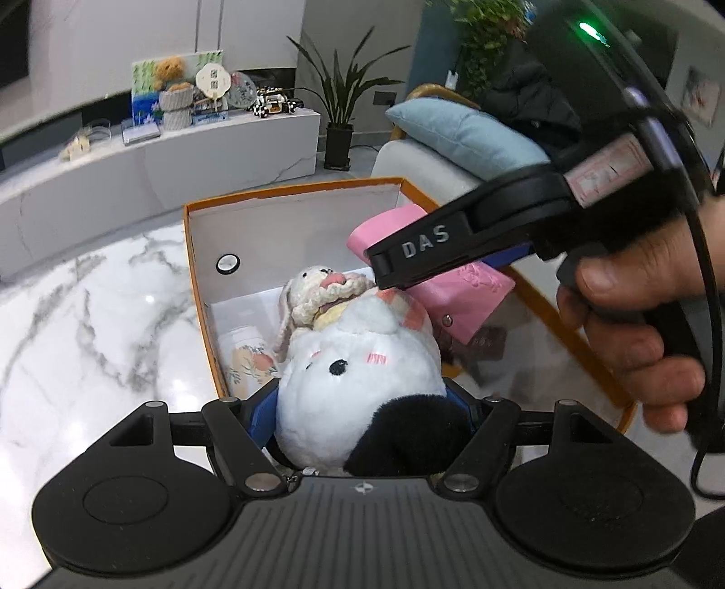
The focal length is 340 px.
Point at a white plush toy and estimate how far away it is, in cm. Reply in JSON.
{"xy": [376, 359], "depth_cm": 11.6}
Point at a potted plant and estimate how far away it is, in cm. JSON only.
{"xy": [340, 93], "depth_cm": 132.7}
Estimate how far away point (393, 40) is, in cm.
142.5
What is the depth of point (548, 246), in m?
0.129
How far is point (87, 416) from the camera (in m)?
0.200
